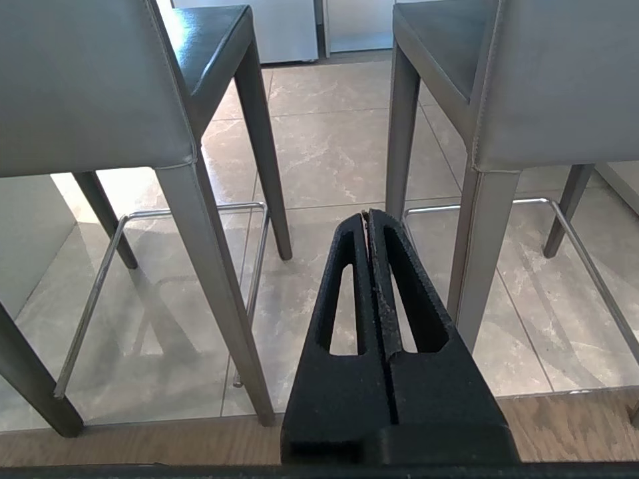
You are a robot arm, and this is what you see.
Straight-line distance, the surface at column 209, row 88 to the surface at column 92, row 110: 5.3 inches.
The 3D distance between the surface at column 403, row 109 and the surface at column 436, row 171 comes to 24.1 inches.
Comparing the surface at column 505, row 167 and the surface at column 53, row 244, the more distant object is the surface at column 53, row 244.
Looking at the surface at column 92, row 110 and the surface at column 630, row 22, the one further back is the surface at column 92, row 110.
The surface at column 209, row 88 lies at roughly 18.3 inches from the camera.
